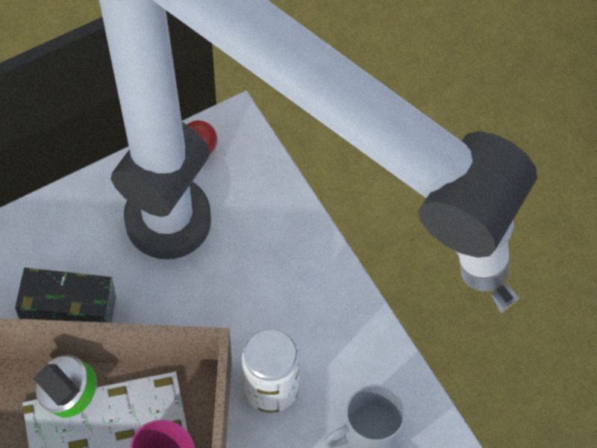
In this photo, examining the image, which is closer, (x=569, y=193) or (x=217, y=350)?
(x=217, y=350)

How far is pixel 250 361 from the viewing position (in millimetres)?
2146

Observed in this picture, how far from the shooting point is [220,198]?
2.416 metres

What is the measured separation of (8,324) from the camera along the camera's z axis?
2.182 metres

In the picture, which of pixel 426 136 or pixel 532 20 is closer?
pixel 426 136

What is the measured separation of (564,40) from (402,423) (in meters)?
1.729

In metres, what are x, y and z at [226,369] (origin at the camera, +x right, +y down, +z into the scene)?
(-0.100, 0.201, 2.153)

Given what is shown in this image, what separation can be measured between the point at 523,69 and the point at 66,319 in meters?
1.685

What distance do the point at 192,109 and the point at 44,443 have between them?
0.771 metres

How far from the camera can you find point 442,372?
3.269 meters

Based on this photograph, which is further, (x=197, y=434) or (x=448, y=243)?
(x=197, y=434)

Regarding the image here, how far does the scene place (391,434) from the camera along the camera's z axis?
2.233 metres

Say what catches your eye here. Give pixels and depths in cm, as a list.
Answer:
- block [56, 384]: 213.4 cm
- jar [270, 370]: 214.0 cm

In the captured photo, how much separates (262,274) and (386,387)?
0.950 ft

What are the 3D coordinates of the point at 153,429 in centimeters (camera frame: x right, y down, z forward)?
(-20.1, 28.4, 214.5)

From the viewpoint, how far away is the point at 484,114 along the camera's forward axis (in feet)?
11.701

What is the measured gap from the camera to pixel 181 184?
2.211 meters

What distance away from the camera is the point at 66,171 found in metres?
2.702
